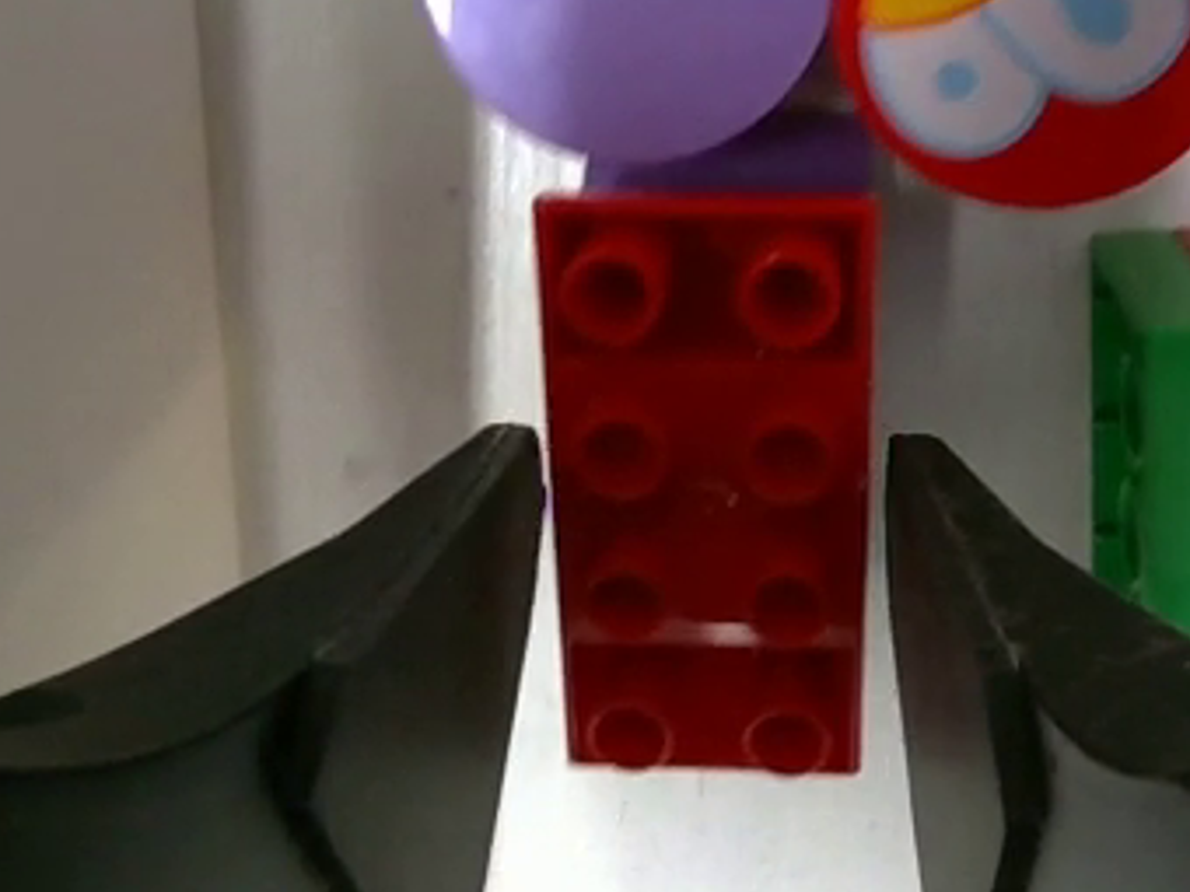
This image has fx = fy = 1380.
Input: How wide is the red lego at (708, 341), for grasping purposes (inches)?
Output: 1.2 in
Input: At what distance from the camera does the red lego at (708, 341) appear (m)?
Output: 0.134 m
